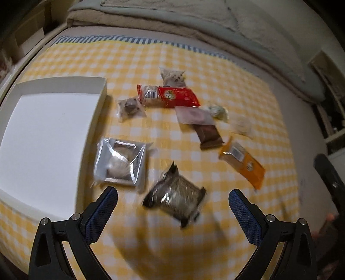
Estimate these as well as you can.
which nearer the spot at <228, 63> or the spot at <98, 106>:
spot at <98, 106>
lens-to-spot at <69, 103> distance (inches):
10.0
the spot at <133, 85> ↔ the spot at <228, 63> distance (inches):
19.7
measured depth of the spot at <147, 252> (inches):
8.9
sensor-to-spot at <240, 70> distance (inches):
21.4
farther target (the spot at <212, 72>, the spot at <133, 85>):
spot at <212, 72>
